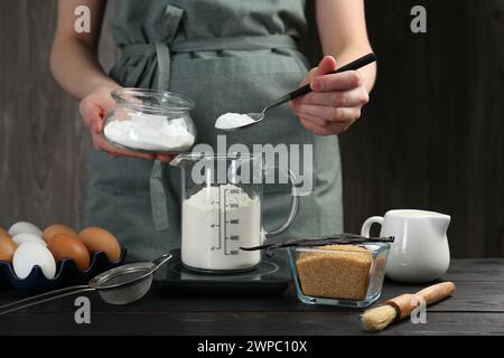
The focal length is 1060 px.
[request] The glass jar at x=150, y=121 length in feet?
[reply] 0.4
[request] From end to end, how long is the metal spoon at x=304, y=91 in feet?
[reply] 0.7
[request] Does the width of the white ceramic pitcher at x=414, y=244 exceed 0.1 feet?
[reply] Yep
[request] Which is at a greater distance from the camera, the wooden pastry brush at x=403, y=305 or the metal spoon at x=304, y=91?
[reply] metal spoon
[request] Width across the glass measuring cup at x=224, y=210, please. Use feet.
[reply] 0.4
